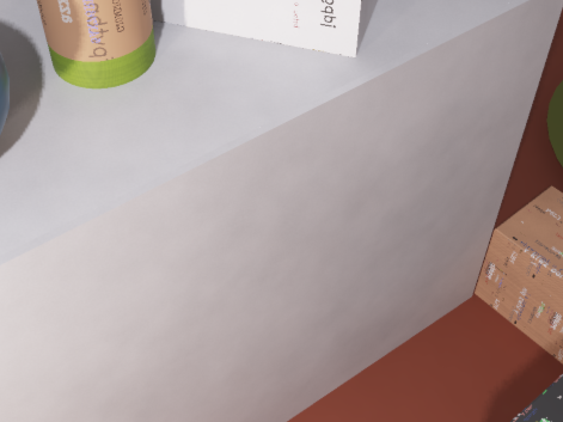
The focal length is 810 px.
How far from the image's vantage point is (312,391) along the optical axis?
0.536m

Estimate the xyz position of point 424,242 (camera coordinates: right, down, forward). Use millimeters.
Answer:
(86, 19, 497)

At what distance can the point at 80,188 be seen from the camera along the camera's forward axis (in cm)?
31.0

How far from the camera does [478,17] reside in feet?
1.262

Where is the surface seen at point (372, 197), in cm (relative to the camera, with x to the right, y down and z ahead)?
(4.7, -0.7, 42.2)

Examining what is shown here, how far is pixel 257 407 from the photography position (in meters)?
0.498

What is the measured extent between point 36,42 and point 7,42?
0.013m

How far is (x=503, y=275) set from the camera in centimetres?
57.3

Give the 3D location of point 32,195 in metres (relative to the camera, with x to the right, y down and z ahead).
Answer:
(-0.095, -0.006, 0.307)

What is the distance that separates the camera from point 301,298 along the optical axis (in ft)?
1.455

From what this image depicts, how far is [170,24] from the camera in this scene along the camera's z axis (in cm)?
38.0

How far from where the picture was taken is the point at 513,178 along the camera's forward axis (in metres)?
0.689

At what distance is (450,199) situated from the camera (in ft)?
1.576
